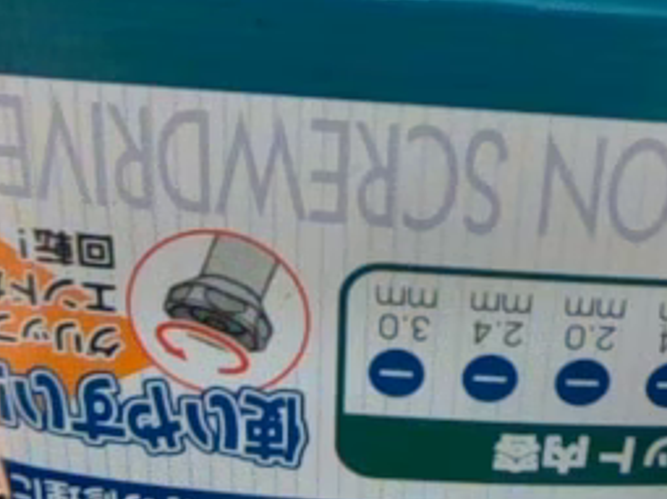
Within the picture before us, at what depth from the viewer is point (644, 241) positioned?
53 millimetres

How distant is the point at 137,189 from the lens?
5.6cm

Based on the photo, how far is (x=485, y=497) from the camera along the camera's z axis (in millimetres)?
64

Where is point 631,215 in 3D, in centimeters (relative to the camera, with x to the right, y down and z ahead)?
(1.9, -0.2, 5.2)

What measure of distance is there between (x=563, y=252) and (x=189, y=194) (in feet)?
0.080

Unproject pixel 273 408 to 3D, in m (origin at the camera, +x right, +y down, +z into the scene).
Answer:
(-0.004, 0.011, 0.063)

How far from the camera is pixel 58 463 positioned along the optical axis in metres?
0.068

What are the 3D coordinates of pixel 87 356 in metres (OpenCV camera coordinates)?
(-0.017, 0.007, 0.063)

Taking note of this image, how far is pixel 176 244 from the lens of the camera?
5.7 cm

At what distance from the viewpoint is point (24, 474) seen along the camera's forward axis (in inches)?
2.72

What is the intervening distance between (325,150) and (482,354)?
0.018 meters

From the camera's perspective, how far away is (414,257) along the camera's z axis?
0.056m

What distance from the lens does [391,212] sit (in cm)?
5.4

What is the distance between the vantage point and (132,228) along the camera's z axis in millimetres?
57

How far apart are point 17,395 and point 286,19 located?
35 millimetres
